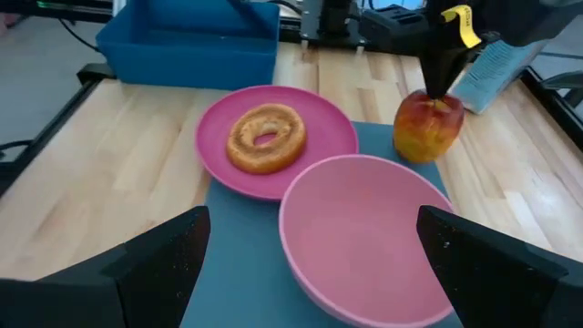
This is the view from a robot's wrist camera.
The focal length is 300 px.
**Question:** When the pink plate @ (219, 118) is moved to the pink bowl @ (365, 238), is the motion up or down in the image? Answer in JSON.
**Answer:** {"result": "down"}

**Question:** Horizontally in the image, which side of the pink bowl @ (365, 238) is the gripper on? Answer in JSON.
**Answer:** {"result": "left"}

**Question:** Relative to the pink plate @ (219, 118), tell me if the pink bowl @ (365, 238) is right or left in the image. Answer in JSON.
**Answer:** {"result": "right"}

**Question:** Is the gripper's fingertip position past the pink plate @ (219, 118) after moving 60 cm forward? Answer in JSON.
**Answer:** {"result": true}

